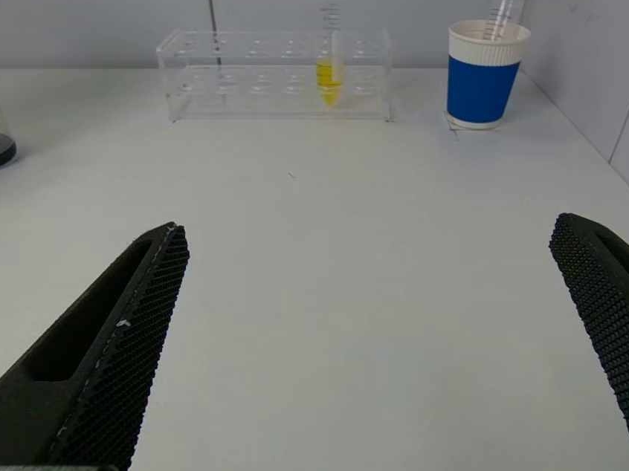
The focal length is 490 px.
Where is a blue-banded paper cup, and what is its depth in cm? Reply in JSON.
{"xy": [485, 60], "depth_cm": 45.0}
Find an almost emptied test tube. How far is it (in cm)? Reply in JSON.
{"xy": [330, 64], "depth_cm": 49.3}
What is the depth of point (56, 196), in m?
0.402
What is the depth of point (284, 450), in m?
0.228
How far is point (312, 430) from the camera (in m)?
0.236
